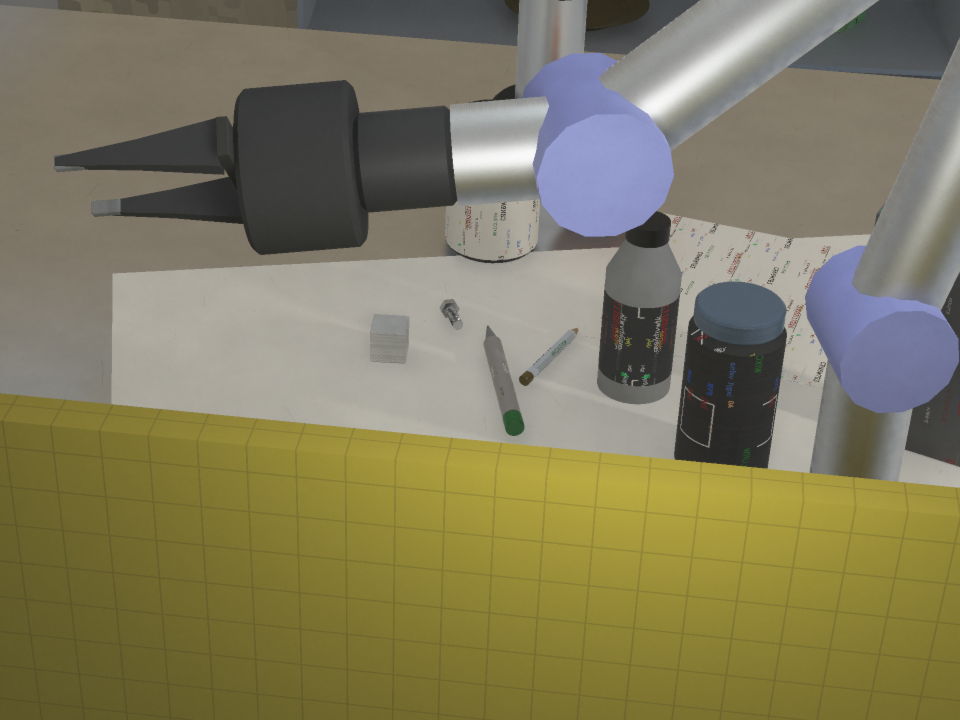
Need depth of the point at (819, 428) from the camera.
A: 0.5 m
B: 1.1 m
B
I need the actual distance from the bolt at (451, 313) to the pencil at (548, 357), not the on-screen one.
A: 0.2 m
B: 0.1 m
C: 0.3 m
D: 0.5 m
B
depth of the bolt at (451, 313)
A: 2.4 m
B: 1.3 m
B
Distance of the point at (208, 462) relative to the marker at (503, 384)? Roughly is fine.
0.5 m.
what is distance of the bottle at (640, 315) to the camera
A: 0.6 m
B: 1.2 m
B
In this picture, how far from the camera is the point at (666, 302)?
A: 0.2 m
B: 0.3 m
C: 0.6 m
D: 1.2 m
D
